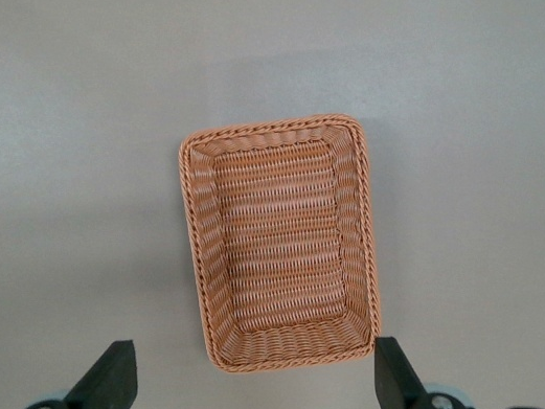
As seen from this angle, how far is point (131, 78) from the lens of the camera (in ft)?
1.868

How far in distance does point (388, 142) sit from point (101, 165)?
16.32 inches

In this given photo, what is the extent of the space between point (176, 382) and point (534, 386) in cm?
56.4

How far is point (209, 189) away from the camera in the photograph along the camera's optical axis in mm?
573

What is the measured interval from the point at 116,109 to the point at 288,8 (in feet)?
0.914

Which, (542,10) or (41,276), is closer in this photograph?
(542,10)

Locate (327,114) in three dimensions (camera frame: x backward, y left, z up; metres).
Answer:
(-0.521, -0.072, 0.117)

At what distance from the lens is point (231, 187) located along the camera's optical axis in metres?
0.585

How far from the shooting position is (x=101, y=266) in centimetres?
61.1

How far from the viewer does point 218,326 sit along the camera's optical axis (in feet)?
1.922

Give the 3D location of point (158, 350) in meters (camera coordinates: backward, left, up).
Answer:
(-0.629, 0.175, -0.226)

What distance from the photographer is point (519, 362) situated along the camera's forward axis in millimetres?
623

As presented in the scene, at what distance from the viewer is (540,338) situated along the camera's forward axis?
24.25 inches

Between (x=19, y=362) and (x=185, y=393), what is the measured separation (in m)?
0.263

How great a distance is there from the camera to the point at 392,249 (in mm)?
600

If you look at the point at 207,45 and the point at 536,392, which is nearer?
the point at 207,45

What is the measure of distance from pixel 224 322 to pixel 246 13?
1.447 ft

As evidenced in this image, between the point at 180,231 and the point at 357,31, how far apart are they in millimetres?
380

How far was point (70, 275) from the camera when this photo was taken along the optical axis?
0.614 metres

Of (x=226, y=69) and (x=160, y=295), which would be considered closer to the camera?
(x=226, y=69)

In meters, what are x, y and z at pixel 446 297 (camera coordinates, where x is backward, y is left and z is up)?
(-0.610, -0.265, -0.142)
